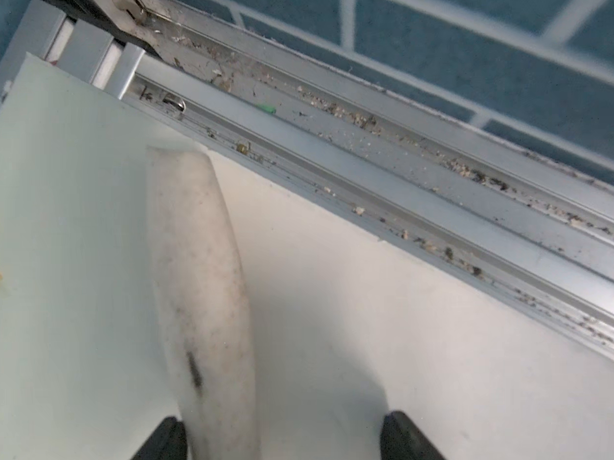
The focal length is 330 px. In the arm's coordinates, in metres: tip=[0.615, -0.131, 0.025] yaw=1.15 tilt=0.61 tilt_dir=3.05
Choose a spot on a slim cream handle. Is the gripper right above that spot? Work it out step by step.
Slim cream handle: at (203, 291)
Spot straight below the gripper: (281, 412)
Offset right in the image ≈ -0.015 m
Offset up in the image ≈ 0.036 m
Image right, in the arm's axes = (cos(yaw), sin(yaw)) = (cos(1.15), sin(1.15)) = (0.408, 0.913)
Image up, in the arm's axes = (-sin(yaw), cos(yaw)) = (-0.913, 0.408)
Move = offset right × image right + offset up × image up = -0.015 × (0.408, 0.913) + 0.036 × (-0.913, 0.408) = (-0.039, 0.001) m
Goal = tip + move = (0.615, -0.131) + (-0.039, 0.001) = (0.576, -0.130) m
Length of the move = √((-0.039)² + 0.001²) = 0.039 m
Lined up (within 0.02 m)? 0.039 ≥ 0.02, so no
